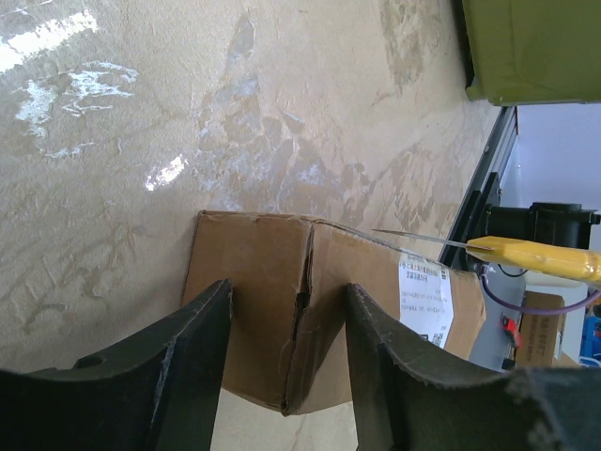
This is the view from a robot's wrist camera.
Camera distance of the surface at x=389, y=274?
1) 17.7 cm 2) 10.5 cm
1)
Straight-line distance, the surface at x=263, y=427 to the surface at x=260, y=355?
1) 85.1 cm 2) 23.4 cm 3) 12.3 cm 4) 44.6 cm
3)
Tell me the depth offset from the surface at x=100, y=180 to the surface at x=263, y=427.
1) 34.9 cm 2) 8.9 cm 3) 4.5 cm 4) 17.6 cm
2)
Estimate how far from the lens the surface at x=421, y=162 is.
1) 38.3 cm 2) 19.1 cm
1)
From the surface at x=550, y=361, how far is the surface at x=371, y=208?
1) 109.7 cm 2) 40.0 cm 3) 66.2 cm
1)
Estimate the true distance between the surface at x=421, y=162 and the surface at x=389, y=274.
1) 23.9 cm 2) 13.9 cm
1)
